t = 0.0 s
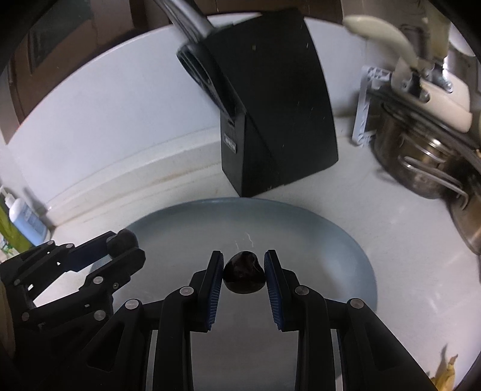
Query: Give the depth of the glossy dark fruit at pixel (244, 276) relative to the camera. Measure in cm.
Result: 10.5 cm
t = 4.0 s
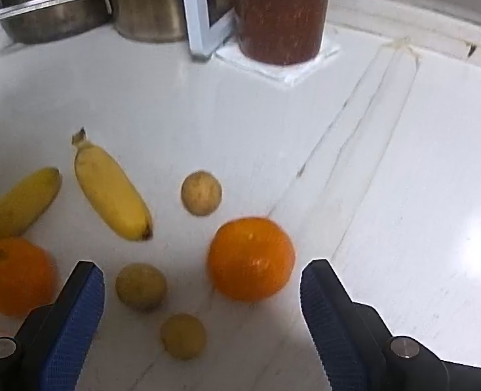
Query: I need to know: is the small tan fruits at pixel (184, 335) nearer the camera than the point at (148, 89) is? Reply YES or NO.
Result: YES
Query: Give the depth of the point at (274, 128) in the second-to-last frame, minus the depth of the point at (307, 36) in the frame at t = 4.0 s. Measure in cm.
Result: -18.0 cm
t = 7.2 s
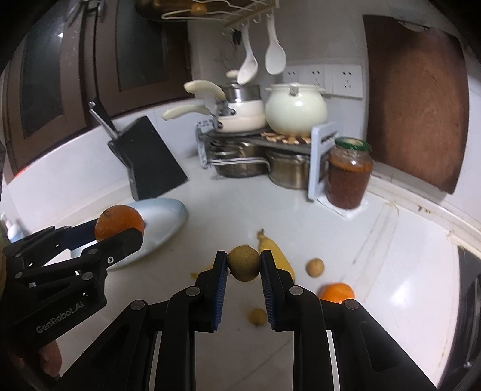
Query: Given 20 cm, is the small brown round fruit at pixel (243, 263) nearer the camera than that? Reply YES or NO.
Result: YES
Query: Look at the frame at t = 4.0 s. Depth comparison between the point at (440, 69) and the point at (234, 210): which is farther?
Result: the point at (440, 69)
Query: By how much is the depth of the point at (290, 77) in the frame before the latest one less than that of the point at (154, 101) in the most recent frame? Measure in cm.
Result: 14.9 cm
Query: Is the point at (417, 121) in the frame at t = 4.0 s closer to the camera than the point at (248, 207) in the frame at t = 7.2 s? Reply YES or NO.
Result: YES
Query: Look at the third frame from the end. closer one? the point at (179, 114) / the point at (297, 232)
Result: the point at (297, 232)
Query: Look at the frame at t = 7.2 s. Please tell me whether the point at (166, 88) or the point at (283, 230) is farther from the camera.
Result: the point at (166, 88)
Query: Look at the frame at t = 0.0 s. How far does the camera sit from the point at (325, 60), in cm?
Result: 22.7 cm
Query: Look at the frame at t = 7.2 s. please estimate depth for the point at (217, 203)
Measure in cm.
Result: 44.1 cm
